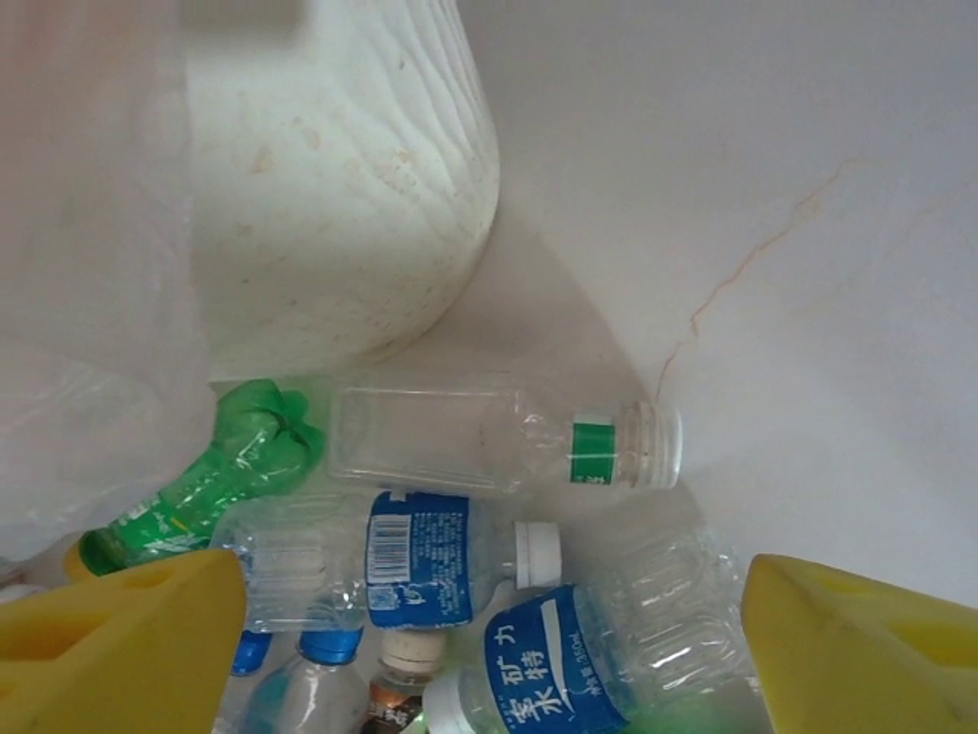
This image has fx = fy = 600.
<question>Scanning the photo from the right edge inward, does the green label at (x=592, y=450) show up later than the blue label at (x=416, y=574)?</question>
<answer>no</answer>
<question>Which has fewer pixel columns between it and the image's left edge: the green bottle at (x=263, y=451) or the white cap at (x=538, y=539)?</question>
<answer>the green bottle</answer>
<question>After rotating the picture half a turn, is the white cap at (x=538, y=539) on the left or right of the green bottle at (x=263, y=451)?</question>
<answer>left</answer>
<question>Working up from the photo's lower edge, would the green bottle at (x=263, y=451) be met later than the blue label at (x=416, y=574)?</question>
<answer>yes</answer>
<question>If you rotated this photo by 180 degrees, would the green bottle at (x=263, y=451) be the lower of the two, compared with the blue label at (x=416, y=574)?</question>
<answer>yes</answer>
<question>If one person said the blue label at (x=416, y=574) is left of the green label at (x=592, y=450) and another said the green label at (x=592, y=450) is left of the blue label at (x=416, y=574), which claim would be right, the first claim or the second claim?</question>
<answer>the first claim</answer>
